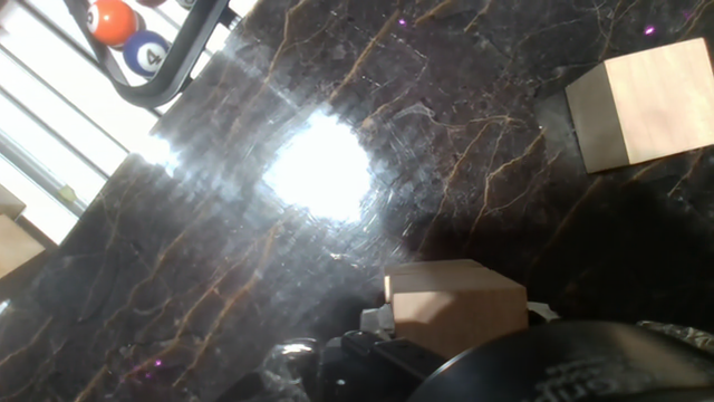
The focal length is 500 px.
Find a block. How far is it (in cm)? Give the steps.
Location: (640, 101)
Edges: (632, 53), (658, 156)
Size in pixels = √((658 - 632)² + (156 - 53)²) = 106 px
Actual size ≈ 4.9 cm
Depth = focal length × actual size / size in pixels = 500 × 4.9 / 106 = 23.1 cm
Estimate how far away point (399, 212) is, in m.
0.286
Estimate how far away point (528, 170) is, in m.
0.286
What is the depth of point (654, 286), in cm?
28.5
